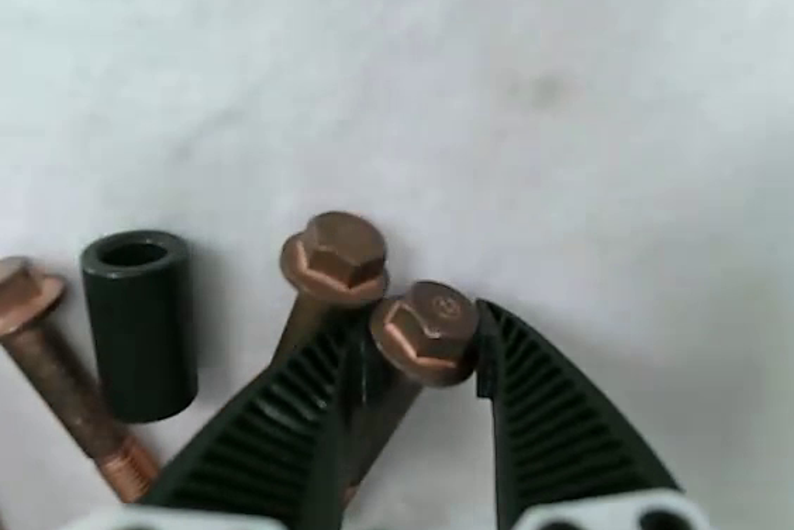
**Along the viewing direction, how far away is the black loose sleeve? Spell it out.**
One hundred twenty-eight millimetres.

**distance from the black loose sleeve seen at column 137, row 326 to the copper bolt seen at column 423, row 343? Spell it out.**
Fifty-nine millimetres.

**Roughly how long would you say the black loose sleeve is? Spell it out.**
Forty-one millimetres.

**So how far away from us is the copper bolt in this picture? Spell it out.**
One hundred seventeen millimetres.

